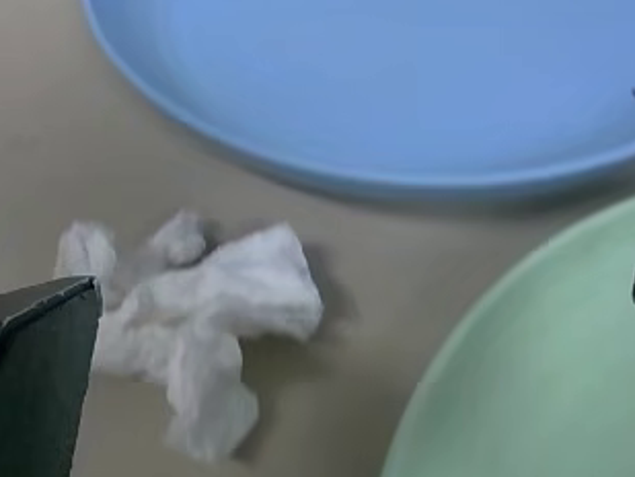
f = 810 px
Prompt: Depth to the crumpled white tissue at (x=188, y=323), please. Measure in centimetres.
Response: 15.8 cm

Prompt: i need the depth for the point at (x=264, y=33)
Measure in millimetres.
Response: 229 mm

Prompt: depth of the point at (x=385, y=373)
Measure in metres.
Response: 0.170 m

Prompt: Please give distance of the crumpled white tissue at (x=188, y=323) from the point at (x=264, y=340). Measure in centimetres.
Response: 2.1 cm

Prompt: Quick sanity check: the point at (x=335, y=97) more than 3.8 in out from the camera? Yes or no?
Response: yes

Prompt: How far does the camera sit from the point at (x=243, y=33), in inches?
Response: 9.0 in

